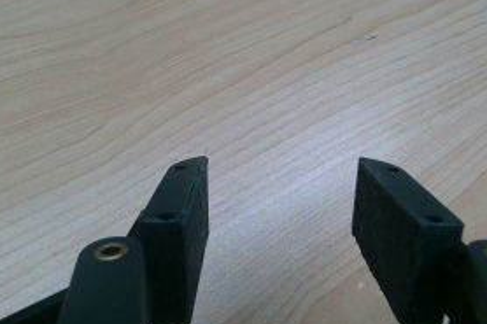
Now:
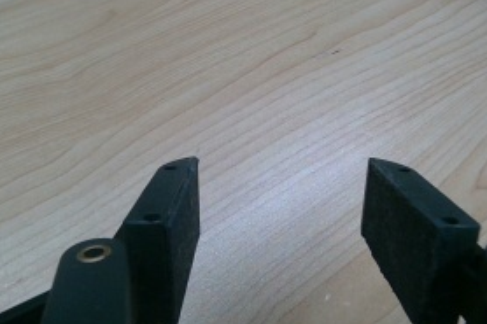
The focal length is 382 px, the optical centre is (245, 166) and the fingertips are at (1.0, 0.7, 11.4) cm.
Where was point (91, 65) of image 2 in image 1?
[124, 43]
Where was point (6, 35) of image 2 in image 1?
[39, 10]
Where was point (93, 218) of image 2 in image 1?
[126, 195]
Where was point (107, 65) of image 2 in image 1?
[140, 43]
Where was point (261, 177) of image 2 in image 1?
[295, 163]
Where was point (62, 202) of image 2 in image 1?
[95, 178]
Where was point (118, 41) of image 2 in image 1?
[150, 19]
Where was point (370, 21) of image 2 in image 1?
[408, 7]
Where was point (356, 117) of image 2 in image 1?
[392, 105]
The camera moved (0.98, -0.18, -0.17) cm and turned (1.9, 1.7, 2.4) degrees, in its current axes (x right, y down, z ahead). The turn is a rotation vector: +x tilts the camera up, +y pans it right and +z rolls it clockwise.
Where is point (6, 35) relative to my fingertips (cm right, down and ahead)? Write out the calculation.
In image 1: (39, 10)
Lens distortion: small
Corrected for the turn = (39, 10) rotated by (-1.9, -1.7, -2.4) degrees = (21, 31)
Shift in x = 21 - 6 = 15 px
Pixels from centre = 21 - 245 = -224 px
Depth = (focal length * move right - pixels from centre * move ahead) / shift = (382 * 0.98 - (-224) * (-0.17)) / 15 = (374.36 - 38.08) / 15 = 336.28 / 15 = 22.4 cm
Right of the camera: about -14.2 cm
Down from the camera: about -7.8 cm
From the fingertips = (right, down, depth) - fingertips = (-14.2, -7.8, 22.4) - (1.0, 0.7, 11.4) = (-15.2, -8.5, 11.0) cm
Is that point where the fingertips would close? no
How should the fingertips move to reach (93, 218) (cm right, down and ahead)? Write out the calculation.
In image 1: (126, 195)
Lens distortion: small
Corrected for the turn = (126, 195) rotated by (-1.9, -1.7, -2.4) degrees = (115, 213)
Shift in x = 115 - 93 = 22 px
Pixels from centre = 115 - 245 = -130 px
Depth = (focal length * move right - pixels from centre * move ahead) / shift = (382 * 0.98 - (-130) * (-0.17)) / 22 = (374.36 - 22.1) / 22 = 352.26 / 22 = 16.0 cm
Right of the camera = (x - centre x) * depth / focal length = (93 - 245) * 16.0 / 382 = -6.4 cm
Down from the camera = (y - centre y) * depth / focal length = (218 - 166) * 16.0 / 382 = 2.2 cm
From the fingertips = (right, down, depth) - fingertips = (-6.4, 2.2, 16.0) - (1.0, 0.7, 11.4) = (-7.4, 1.5, 4.6) cm
Is that point where the fingertips would close? no
